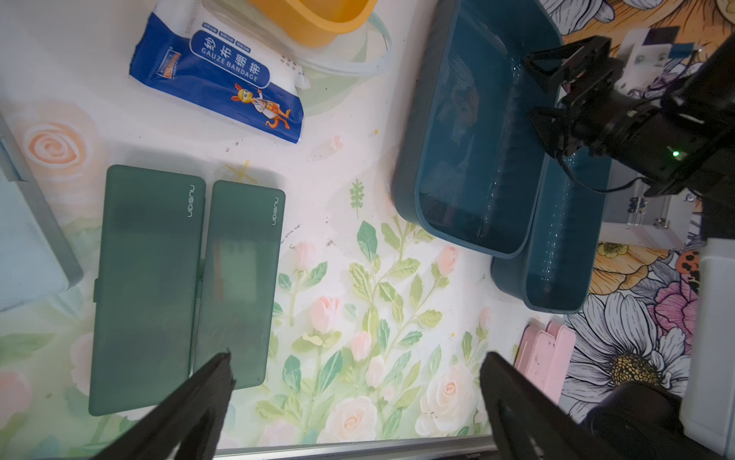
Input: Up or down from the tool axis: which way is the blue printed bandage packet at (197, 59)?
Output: up
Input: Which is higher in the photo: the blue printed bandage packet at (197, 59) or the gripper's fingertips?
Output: the blue printed bandage packet at (197, 59)
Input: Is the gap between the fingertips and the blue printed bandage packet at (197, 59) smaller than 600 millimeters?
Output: yes
